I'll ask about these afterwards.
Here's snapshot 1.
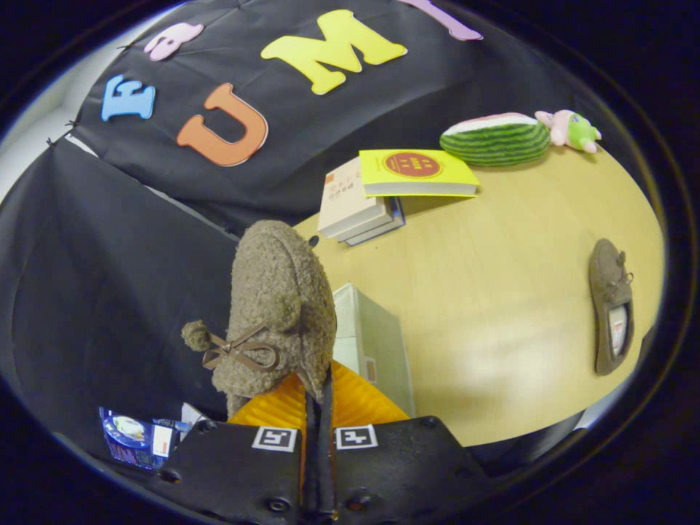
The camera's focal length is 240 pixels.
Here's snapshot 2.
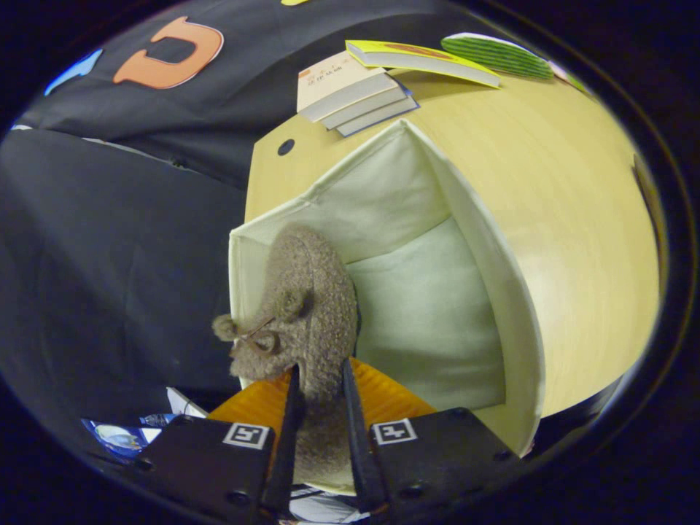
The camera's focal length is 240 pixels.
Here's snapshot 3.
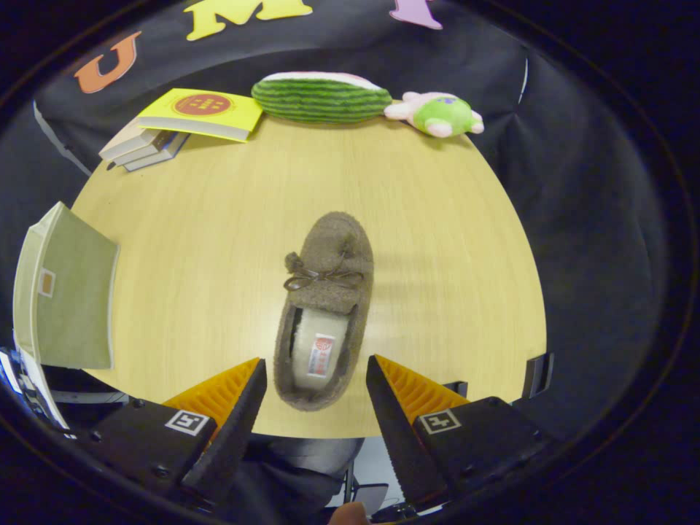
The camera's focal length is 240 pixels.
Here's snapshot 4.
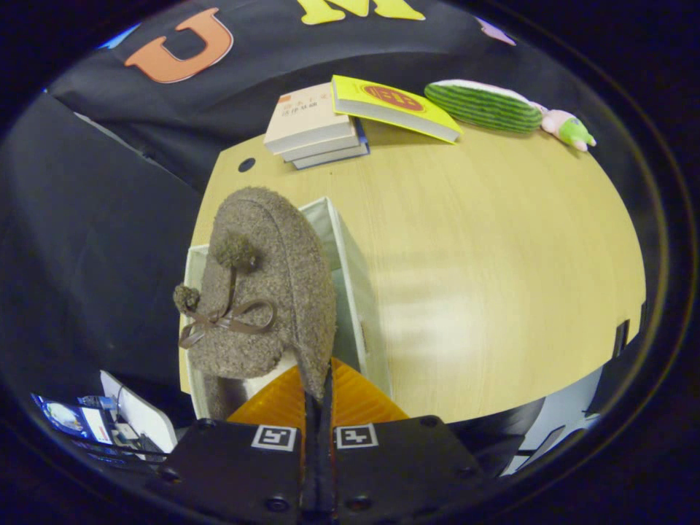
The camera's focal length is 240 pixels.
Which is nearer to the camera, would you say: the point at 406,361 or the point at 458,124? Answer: The point at 406,361.
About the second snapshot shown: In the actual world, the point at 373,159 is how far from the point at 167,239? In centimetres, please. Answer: 79.1 cm.
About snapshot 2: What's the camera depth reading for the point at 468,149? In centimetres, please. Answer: 28.9 cm.
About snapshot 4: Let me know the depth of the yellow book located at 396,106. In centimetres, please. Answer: 35.7 cm.
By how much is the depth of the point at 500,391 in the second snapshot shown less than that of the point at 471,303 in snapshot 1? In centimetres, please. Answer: 18.9 cm.
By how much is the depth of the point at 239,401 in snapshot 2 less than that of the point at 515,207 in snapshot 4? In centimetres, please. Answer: 27.0 cm.
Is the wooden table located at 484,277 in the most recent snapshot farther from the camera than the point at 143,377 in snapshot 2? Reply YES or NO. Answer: NO.
